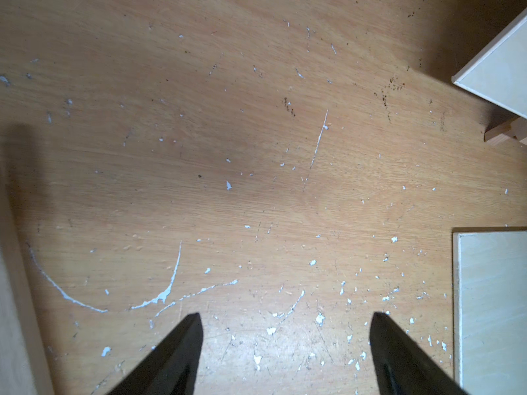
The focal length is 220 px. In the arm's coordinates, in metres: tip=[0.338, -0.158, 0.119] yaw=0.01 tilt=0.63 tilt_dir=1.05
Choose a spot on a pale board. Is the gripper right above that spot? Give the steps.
Pale board: pixel (521, 273)
Going straight down, the gripper lands at: (239, 268)
Offset right in the picture ~ 0.396 m
Offset up in the picture ~ -0.035 m
Picture right, in the arm's axes = (cos(yaw), sin(yaw)) = (cos(0.01), sin(0.01)) = (1.000, 0.010)
Picture up, in the arm's axes = (-sin(yaw), cos(yaw)) = (-0.010, 1.000)
Move = offset right * picture right + offset up * picture up = 0.396 * (1.000, 0.010) + (-0.035) * (-0.010, 1.000) = (0.396, -0.031) m
New position = tip + move = (0.338, -0.158) + (0.396, -0.031) = (0.734, -0.189) m
Length of the move = sqrt(0.396**2 + (-0.031)**2) = 0.397 m
Lined up (within 0.02 m)? 0.397 >= 0.02, so no
